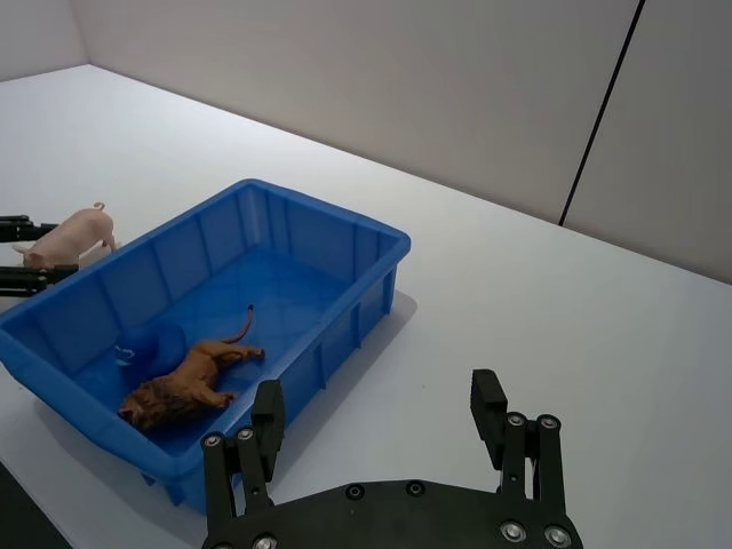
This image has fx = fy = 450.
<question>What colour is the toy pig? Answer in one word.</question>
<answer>Pink</answer>
<question>Which one is less deep in the scene, the point at <256, 188> or the lion doll near <183, 383>? Format: JSON</question>
<answer>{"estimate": "lion doll near <183, 383>"}</answer>
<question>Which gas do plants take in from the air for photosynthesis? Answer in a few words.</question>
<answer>Carbon dioxide</answer>
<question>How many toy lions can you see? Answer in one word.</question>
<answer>One</answer>
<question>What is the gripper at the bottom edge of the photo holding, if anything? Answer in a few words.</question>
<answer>Nothing, it's empty</answer>
